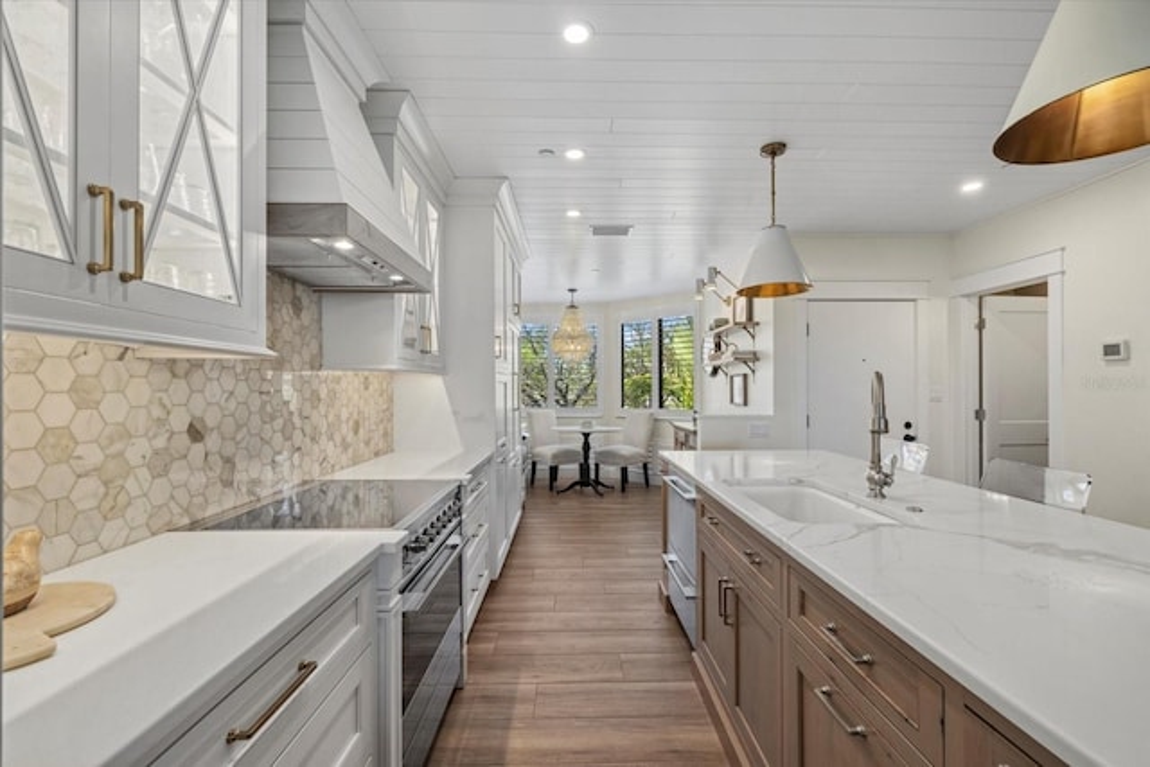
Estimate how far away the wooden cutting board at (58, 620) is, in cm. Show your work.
Opposite edges: (3, 670), (111, 585)
Physical size ≈ 23.6 cm
Apparent size = √((111 − 3)² + (670 − 585)²) = 137 px
Focal length ≈ 610 px
Distance from the camera = focal length × physical size ÷ apparent size = 610 × 23.6 ÷ 137 = 105.1 cm
